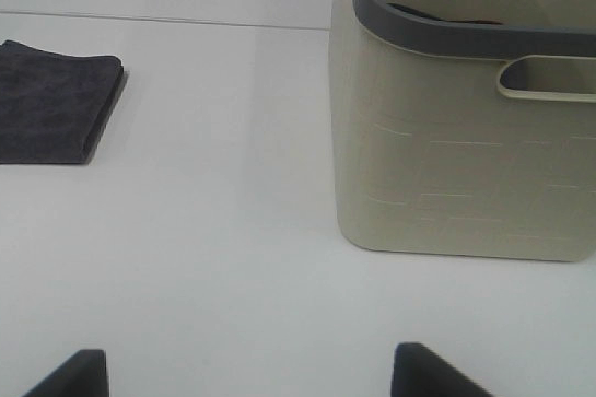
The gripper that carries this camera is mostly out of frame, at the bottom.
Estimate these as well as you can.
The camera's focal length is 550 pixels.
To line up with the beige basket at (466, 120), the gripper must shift right.
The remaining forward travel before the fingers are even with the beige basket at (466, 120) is 25 centimetres.
